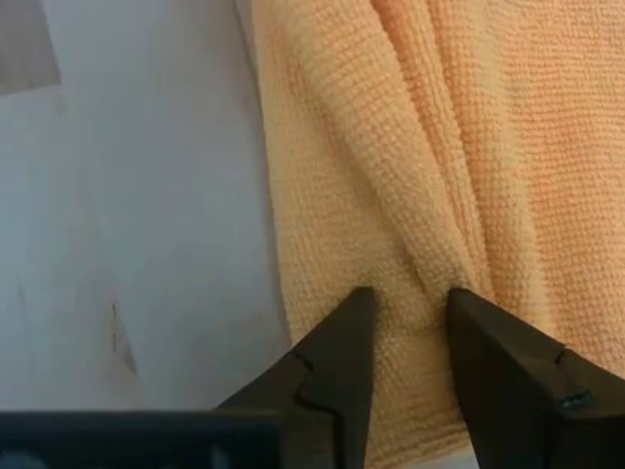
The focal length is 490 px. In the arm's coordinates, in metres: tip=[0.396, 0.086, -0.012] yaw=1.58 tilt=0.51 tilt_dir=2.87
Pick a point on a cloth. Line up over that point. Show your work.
Cloth: at (552, 113)
Going straight down, the gripper lands at: (410, 305)
Gap right in the picture ≈ 0.036 m
Gap up in the picture ≈ 0.048 m
Picture right, in the arm's axes = (cos(yaw), sin(yaw)) = (cos(1.58), sin(1.58)) = (-0.009, 1.000)
Picture up, in the arm's axes = (-sin(yaw), cos(yaw)) = (-1.000, -0.009)
Move = gap right × picture right + gap up × picture up = 0.036 × (-0.009, 1.000) + 0.048 × (-1.000, -0.009) = (-0.048, 0.036) m
Target = tip + move = (0.396, 0.086) + (-0.048, 0.036) = (0.348, 0.122) m
Length of the move = √((-0.048)² + 0.036²) = 0.060 m
Lined up before the move (within 0.02 m)? 0.060 ≥ 0.02, so no
